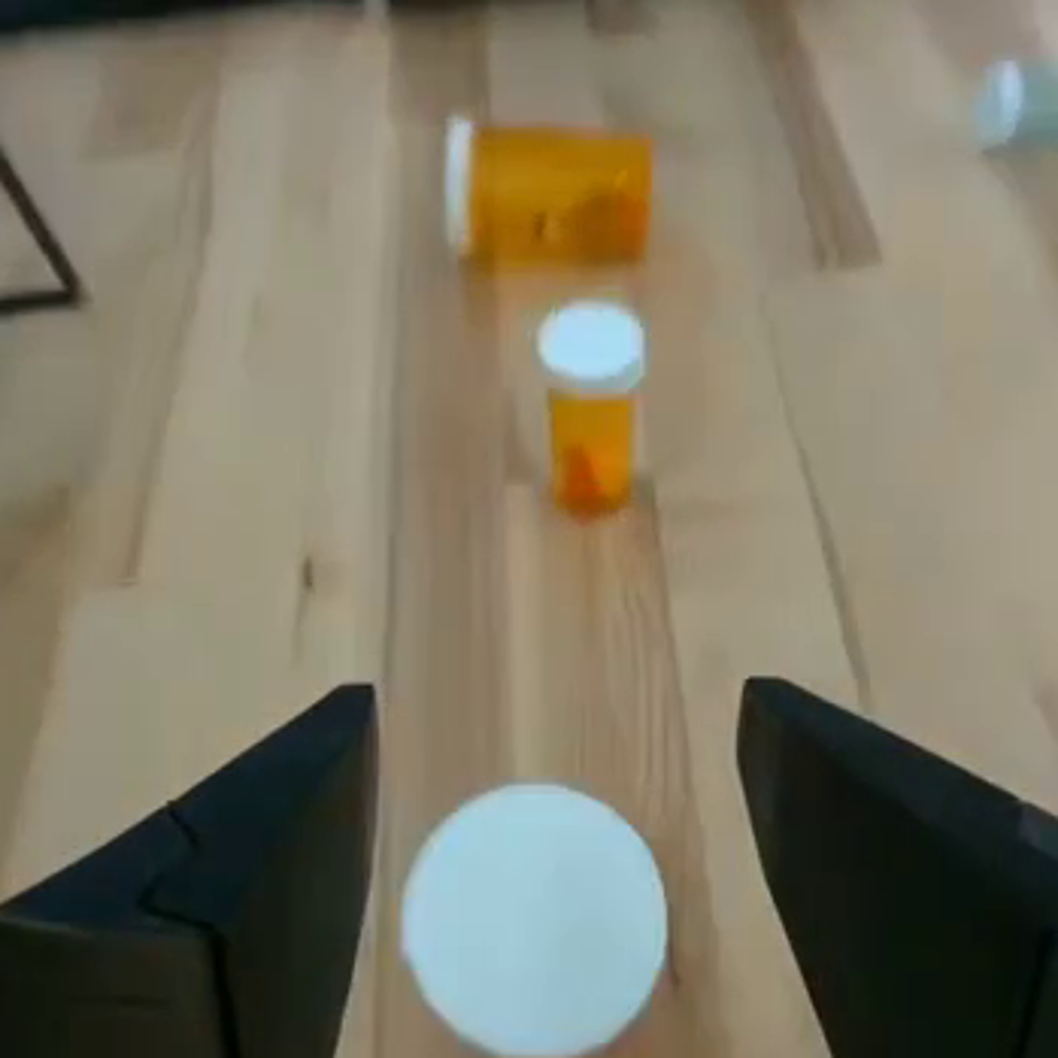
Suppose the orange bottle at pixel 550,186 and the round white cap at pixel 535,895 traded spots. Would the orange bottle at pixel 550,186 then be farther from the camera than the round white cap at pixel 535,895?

no

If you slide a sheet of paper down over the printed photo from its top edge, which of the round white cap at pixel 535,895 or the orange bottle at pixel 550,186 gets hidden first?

the orange bottle

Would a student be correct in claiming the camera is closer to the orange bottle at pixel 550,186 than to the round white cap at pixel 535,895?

no

